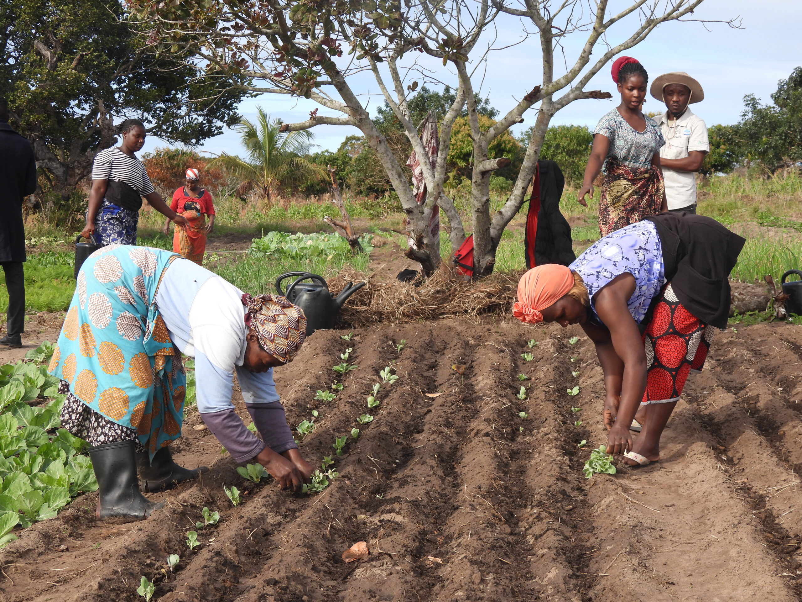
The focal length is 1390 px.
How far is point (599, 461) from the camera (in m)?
5.05
